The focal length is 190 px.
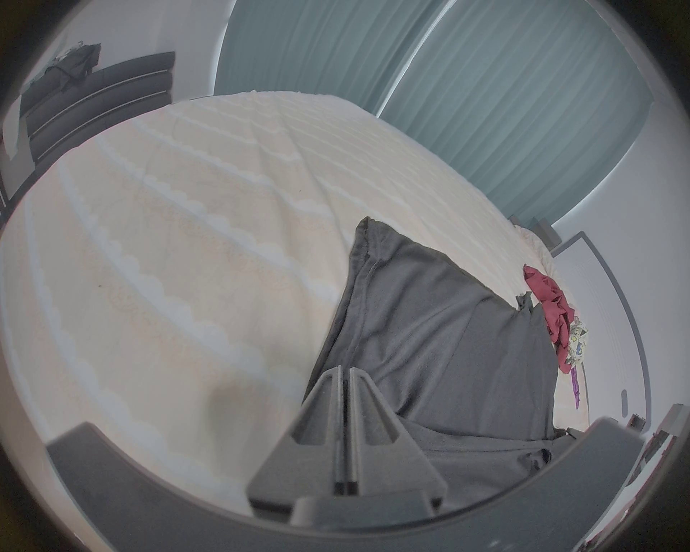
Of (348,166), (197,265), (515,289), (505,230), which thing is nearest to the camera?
(197,265)

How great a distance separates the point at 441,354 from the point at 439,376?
0.02m

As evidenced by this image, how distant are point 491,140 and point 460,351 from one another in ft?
5.24

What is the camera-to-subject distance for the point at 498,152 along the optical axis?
96.5 centimetres

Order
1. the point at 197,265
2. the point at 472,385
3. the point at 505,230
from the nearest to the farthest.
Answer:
the point at 197,265, the point at 472,385, the point at 505,230

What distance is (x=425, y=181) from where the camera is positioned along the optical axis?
454 millimetres

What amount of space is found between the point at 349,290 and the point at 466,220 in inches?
18.03

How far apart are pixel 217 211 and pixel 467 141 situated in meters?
1.60

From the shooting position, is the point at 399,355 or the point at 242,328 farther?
the point at 399,355

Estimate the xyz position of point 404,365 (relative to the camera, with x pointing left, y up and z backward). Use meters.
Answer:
(-0.048, -0.072, -0.137)

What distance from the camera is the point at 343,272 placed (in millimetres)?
167

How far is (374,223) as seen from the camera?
204 millimetres

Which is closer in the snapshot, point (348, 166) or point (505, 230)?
point (348, 166)

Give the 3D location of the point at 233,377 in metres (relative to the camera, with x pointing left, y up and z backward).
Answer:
(0.066, -0.061, -0.094)

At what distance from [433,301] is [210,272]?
208mm

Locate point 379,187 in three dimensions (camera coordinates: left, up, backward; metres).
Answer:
(-0.061, 0.150, -0.298)

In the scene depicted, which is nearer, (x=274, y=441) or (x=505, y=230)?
(x=274, y=441)

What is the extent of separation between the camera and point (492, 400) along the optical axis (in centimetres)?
15.8

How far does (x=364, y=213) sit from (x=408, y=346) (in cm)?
16.9

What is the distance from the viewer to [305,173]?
226 millimetres

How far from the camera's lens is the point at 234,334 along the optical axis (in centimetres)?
10.7

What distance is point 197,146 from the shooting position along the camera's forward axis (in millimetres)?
181

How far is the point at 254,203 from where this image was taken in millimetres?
168
